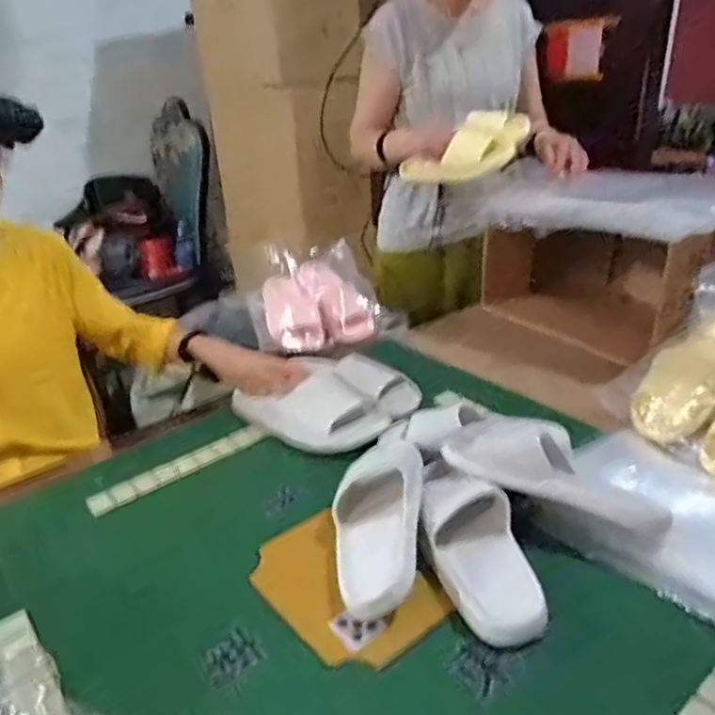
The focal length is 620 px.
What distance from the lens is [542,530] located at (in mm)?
691

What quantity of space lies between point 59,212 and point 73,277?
5.303ft

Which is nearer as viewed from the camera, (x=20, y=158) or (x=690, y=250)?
(x=690, y=250)

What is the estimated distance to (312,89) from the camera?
1979 millimetres

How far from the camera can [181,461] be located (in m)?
0.906

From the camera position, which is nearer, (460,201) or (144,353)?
(144,353)

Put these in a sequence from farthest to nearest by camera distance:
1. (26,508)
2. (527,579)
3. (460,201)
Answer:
(460,201) > (26,508) > (527,579)

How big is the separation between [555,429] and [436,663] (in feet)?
1.236

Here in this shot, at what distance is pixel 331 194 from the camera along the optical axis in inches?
84.11

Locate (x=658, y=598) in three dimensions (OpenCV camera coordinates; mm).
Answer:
(300, 241, 620)

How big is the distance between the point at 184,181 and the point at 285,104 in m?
0.597

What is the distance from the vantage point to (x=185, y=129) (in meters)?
2.316

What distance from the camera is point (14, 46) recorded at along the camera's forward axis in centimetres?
218.7

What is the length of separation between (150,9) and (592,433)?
2.361 meters

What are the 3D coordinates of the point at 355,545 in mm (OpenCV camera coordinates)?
(-3, 206, 682)

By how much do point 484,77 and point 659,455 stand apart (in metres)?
0.924

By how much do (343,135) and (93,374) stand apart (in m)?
0.831

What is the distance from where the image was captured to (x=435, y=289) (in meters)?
1.473

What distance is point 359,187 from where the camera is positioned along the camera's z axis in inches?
83.39

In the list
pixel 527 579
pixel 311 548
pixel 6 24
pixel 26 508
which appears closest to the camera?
pixel 527 579

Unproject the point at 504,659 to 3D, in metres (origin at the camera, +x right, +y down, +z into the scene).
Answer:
(0.136, 0.280, 0.575)

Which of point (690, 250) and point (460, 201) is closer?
point (690, 250)

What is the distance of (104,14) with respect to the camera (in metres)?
2.295
